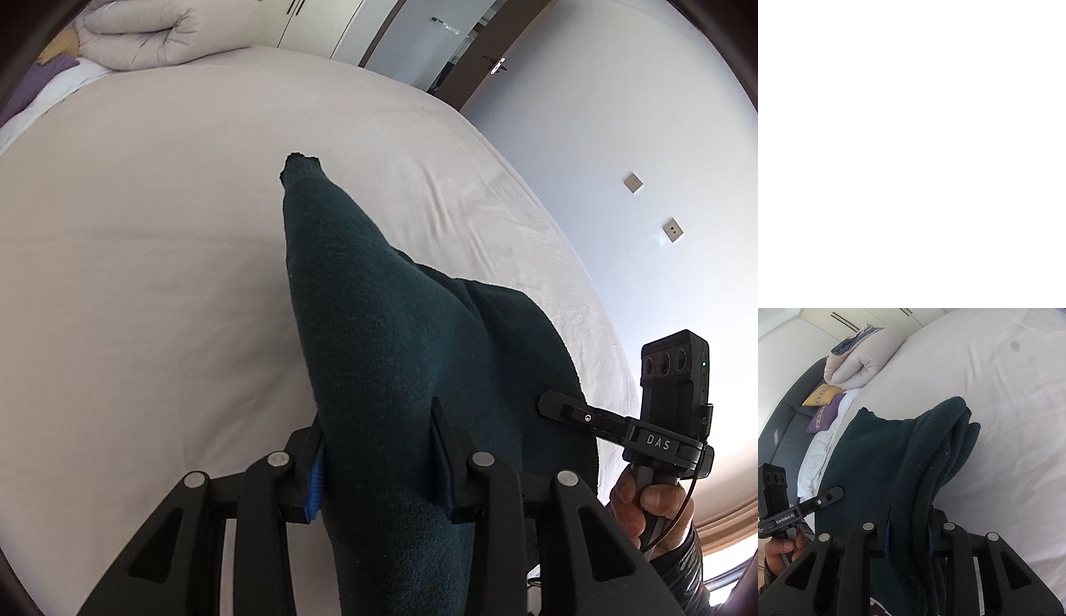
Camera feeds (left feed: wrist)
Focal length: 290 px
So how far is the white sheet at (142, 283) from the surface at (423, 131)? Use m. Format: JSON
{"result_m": 0.604}
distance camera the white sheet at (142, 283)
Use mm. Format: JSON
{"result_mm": 157}
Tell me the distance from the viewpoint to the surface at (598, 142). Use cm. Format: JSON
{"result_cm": 89.2}
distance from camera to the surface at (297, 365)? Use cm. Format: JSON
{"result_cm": 17.3}
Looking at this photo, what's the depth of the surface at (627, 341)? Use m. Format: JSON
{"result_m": 0.956}
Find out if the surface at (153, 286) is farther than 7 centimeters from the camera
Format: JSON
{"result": true}
